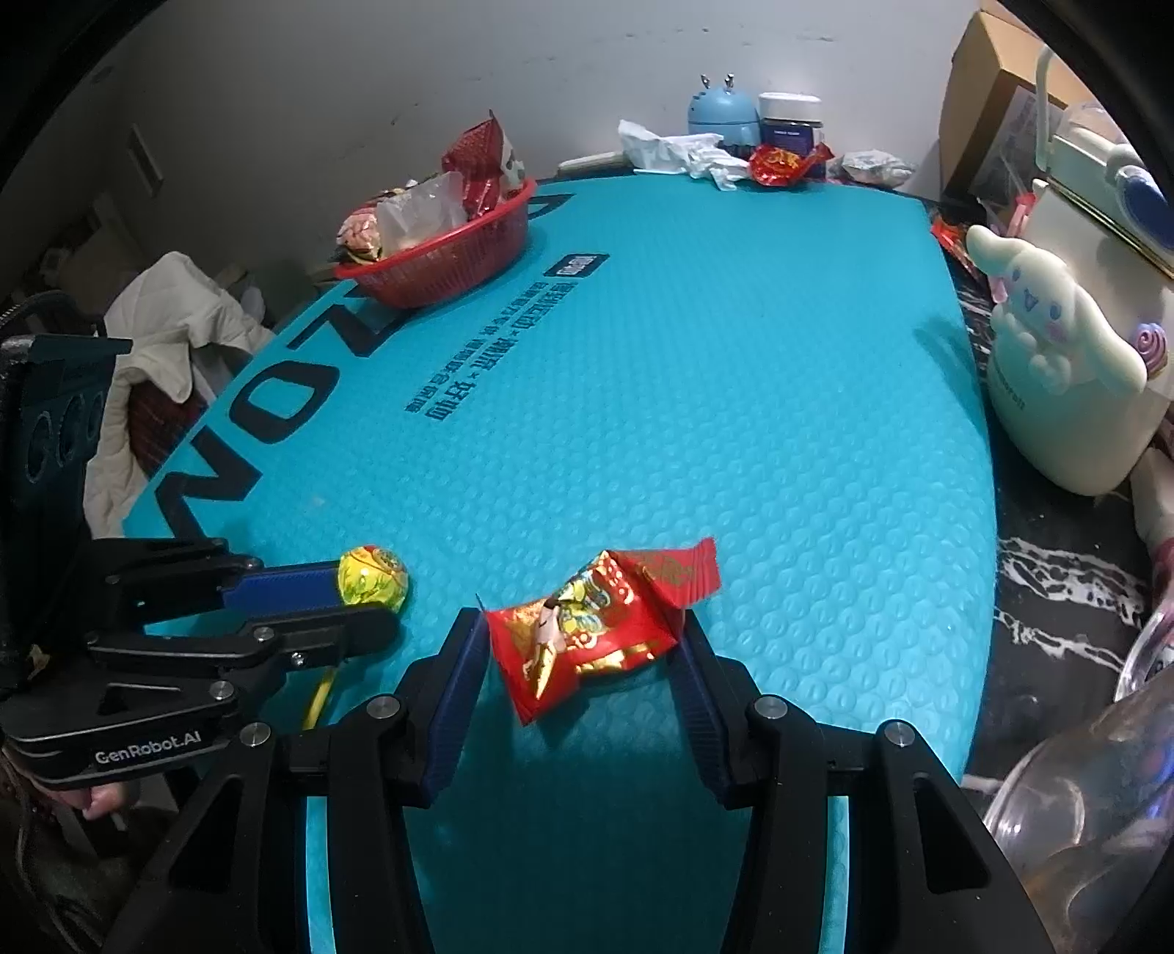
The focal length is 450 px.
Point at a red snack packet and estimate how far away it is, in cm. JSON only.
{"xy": [617, 614], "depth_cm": 10.7}
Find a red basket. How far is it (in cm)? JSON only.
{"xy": [430, 273], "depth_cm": 27.3}
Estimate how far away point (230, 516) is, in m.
0.232
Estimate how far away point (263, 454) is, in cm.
26.2
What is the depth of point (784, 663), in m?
0.112
